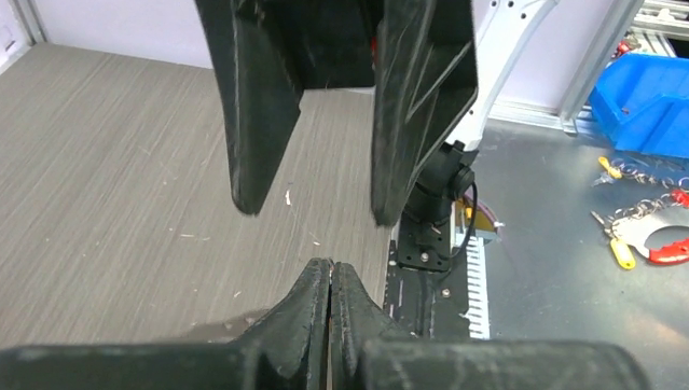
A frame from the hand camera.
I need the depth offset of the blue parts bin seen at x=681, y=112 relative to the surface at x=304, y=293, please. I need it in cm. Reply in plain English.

Around 62.7 centimetres deeper.

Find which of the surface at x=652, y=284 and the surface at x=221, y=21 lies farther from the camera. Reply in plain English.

The surface at x=652, y=284 is the more distant one.

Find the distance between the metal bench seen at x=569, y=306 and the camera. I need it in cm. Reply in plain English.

Estimated at 58.8 centimetres.

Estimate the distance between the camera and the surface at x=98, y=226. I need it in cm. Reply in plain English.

Close to 60.6 centimetres.

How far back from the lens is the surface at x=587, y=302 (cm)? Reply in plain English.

It's 59.4 centimetres away.

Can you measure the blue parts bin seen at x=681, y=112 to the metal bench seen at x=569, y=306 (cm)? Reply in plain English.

About 39.0 centimetres apart.

